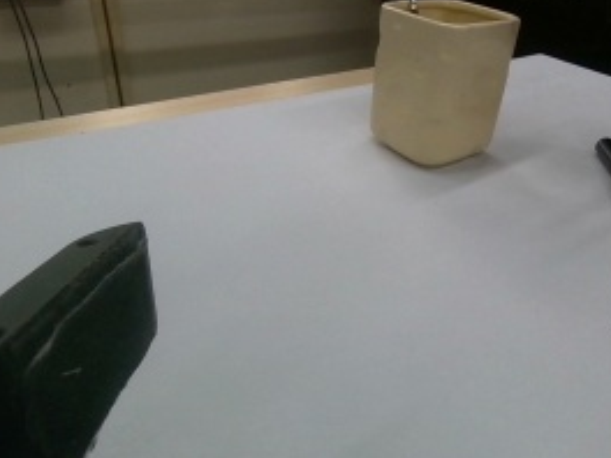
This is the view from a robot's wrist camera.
| the beige cup @ 445,45 physical width | 0.095 meters. |
| estimated depth of the beige cup @ 445,45 | 0.332 meters. |
| the beige cup @ 445,45 long side | 0.136 meters. |
